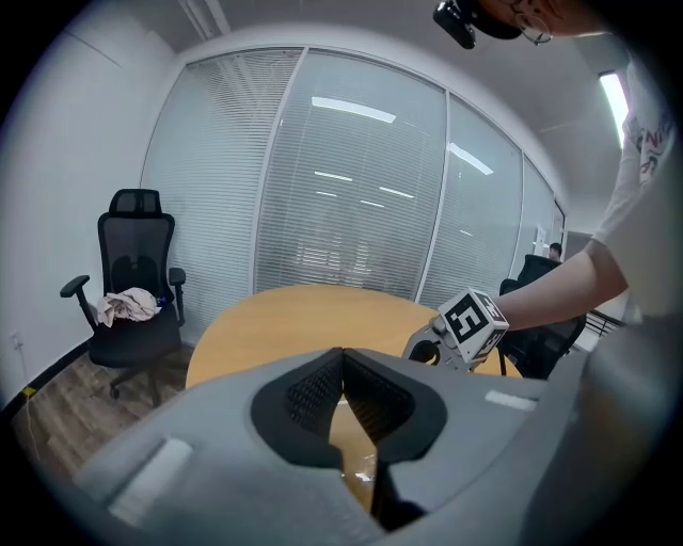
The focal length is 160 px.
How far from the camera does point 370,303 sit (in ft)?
2.437

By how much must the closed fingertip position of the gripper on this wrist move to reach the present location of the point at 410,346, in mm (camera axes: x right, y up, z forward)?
(122, -90, 165)

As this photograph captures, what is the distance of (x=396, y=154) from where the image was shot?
2.825 ft

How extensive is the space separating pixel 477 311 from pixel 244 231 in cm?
108.4

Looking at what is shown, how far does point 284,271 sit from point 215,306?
0.606 metres

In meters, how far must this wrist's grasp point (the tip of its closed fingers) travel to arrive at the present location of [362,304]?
0.619

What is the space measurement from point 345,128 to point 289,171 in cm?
43.7

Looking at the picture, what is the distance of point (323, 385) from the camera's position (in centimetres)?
8.1

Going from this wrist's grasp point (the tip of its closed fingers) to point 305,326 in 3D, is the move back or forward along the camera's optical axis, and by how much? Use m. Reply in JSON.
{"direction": "forward", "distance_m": 0.348}

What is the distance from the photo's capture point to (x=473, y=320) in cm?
17.3

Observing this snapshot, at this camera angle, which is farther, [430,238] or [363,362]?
[430,238]

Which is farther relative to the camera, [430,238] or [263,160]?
[430,238]

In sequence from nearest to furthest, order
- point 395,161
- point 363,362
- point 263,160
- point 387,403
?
point 387,403
point 363,362
point 263,160
point 395,161

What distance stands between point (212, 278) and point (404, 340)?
117.3cm

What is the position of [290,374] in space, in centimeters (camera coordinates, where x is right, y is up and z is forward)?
(-2.6, -5.3, 7.1)

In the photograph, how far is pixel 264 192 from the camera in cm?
83.8

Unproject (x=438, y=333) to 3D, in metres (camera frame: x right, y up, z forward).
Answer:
(0.154, -0.100, 0.225)

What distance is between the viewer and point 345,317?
0.569 metres

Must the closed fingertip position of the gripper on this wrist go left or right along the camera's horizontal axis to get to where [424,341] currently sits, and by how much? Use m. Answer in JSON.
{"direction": "right", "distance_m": 0.140}

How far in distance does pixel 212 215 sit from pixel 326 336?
1014mm

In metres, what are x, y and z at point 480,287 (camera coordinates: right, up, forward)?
(1.232, -0.149, 1.162)

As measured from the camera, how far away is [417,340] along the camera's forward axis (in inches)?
10.55

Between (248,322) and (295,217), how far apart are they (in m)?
0.669

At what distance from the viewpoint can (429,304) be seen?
3.675 ft

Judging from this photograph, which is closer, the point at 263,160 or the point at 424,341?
the point at 424,341

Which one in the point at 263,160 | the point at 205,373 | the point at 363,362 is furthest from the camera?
the point at 263,160

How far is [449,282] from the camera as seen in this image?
3.602 feet
